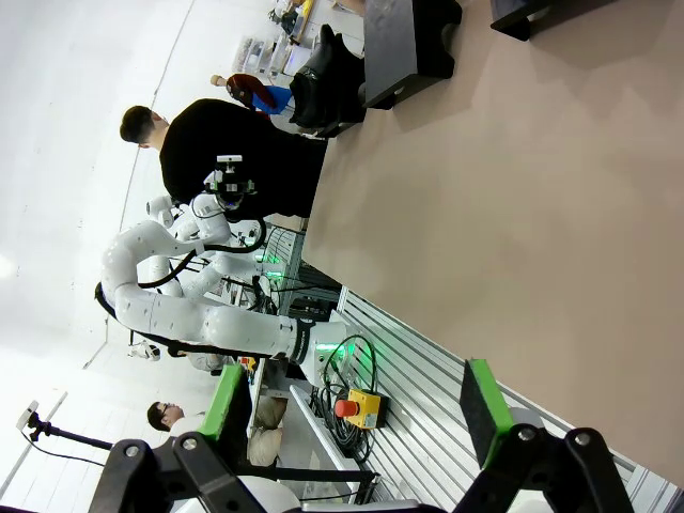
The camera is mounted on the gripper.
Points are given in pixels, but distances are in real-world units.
Straight-line distance, point (340, 254) to point (280, 337): 11.6in.
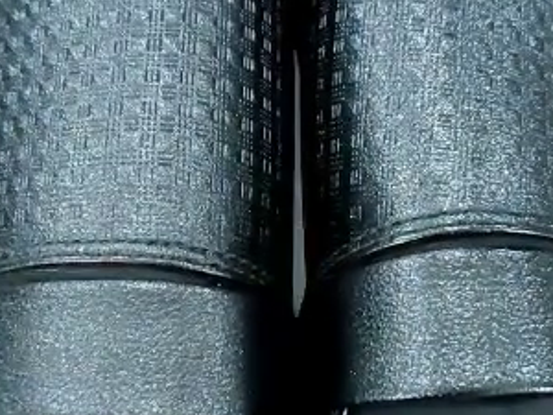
Straight-line distance, point (26, 331) to point (52, 131): 1.2in.
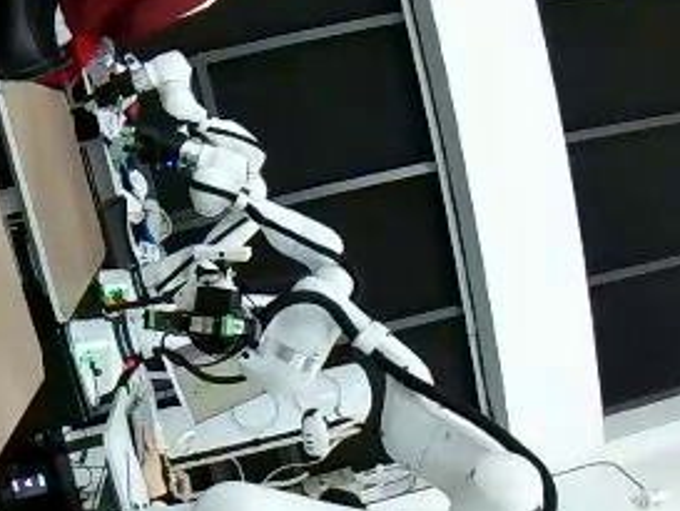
Straight-line distance, point (349, 150) to point (476, 180): 27.0in.
